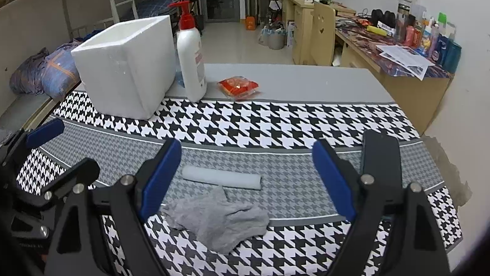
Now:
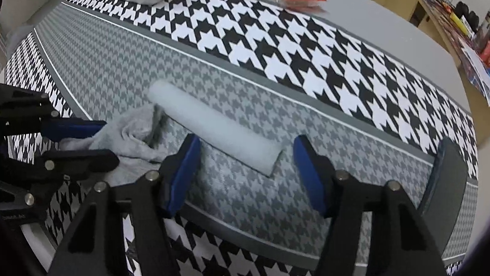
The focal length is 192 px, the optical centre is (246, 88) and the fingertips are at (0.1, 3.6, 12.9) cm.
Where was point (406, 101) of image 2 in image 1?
[327, 125]
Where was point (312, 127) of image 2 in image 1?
[272, 161]
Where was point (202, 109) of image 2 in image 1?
[216, 173]
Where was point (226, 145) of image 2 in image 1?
[234, 183]
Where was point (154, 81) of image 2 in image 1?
[181, 168]
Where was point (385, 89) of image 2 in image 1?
[309, 125]
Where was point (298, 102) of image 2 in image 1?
[260, 153]
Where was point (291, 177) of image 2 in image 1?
[271, 186]
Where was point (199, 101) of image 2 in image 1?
[211, 169]
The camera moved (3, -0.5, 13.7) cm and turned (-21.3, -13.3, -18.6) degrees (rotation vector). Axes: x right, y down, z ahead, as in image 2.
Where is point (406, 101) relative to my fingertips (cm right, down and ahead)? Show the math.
In image 1: (327, 125)
Lens distortion: too large to triangulate
Depth ≈ 15.5 cm
Right of the camera ≈ 17.7 cm
Down from the camera ≈ 1.4 cm
Offset = (right, down, depth) − fingertips = (17.7, 1.4, 15.5) − (0.1, 3.6, 12.9) = (17.6, -2.2, 2.6) cm
Between the fingers? no
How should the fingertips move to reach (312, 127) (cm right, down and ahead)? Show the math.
In image 1: (272, 161)
Lens distortion: too large to triangulate
Depth ≈ 13.6 cm
Right of the camera ≈ 5.0 cm
Down from the camera ≈ 2.9 cm
Offset = (right, down, depth) − fingertips = (5.0, 2.9, 13.6) − (0.1, 3.6, 12.9) = (4.9, -0.7, 0.7) cm
Between the fingers? maybe
